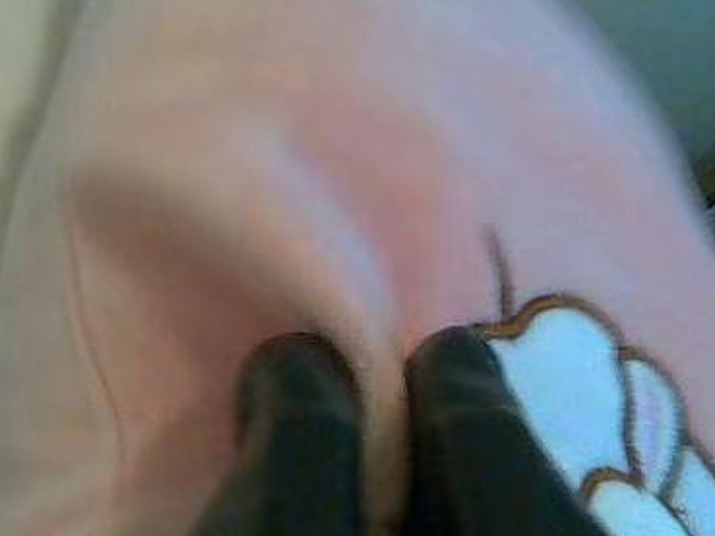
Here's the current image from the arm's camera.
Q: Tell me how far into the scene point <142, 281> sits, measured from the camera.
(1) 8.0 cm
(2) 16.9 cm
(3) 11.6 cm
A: 3
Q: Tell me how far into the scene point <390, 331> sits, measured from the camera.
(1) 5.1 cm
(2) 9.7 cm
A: 2
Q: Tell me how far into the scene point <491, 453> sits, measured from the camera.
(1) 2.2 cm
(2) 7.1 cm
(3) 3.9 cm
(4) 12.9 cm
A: 2
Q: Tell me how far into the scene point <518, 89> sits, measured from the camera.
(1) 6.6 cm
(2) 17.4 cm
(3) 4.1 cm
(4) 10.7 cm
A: 2
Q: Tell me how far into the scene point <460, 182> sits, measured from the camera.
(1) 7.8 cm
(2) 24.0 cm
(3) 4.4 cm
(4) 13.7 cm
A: 4
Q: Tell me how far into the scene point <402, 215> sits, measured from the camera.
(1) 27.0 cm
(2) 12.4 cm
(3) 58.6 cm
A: 2
